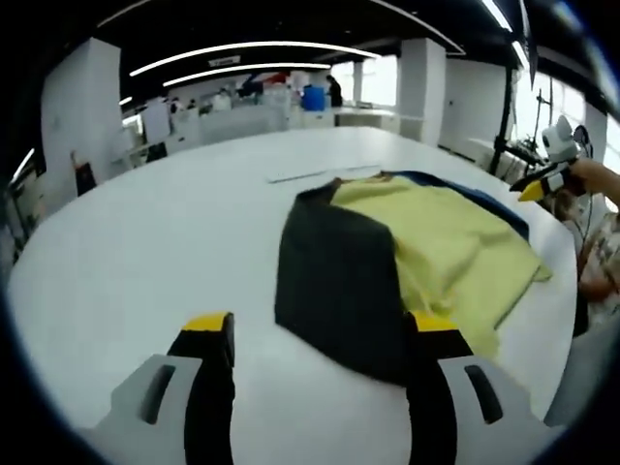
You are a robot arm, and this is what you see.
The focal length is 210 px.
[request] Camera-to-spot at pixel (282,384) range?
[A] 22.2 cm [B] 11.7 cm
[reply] [B]
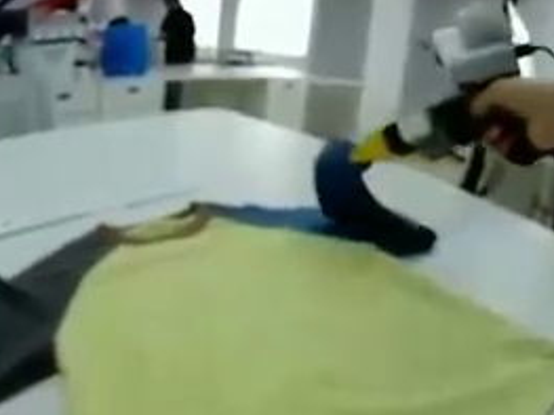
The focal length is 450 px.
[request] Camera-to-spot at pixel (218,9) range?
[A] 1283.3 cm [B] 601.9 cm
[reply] [B]
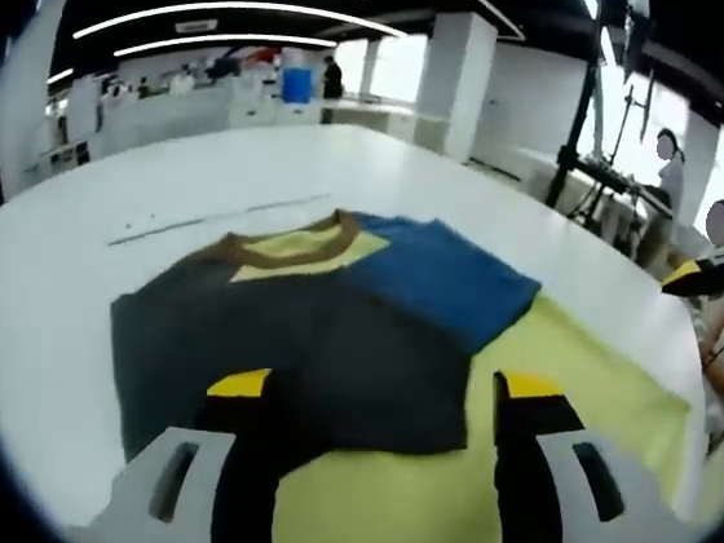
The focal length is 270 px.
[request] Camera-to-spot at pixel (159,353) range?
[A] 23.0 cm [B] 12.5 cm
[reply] [B]
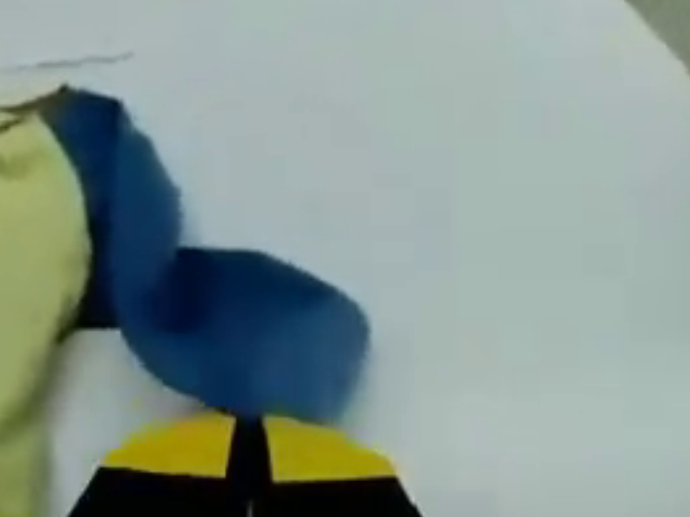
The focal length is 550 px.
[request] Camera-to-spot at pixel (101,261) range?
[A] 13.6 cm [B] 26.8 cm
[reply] [B]
